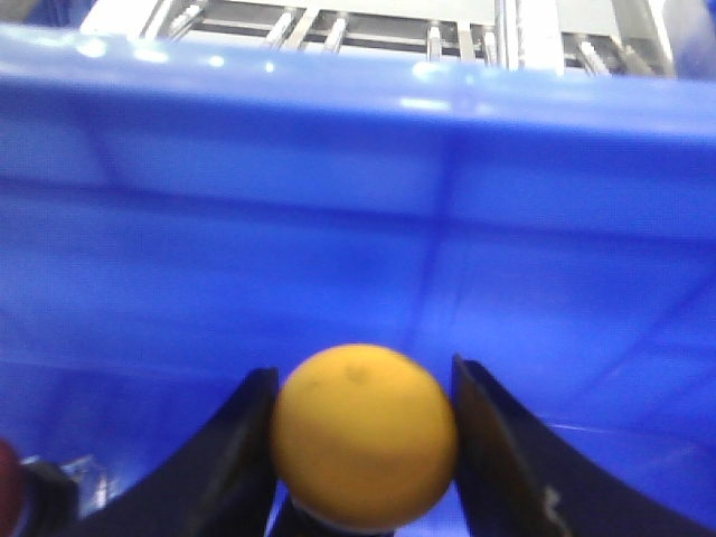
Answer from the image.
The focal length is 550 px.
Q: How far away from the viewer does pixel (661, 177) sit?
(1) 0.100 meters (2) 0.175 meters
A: (1)
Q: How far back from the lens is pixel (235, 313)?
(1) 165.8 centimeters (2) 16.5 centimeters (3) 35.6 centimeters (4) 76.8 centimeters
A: (2)
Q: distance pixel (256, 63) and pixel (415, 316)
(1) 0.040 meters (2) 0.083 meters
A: (2)
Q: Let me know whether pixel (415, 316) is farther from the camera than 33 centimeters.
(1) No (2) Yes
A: (1)
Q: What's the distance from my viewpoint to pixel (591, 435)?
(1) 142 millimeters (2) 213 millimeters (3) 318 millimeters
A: (2)
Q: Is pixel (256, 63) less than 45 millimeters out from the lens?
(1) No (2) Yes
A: (1)
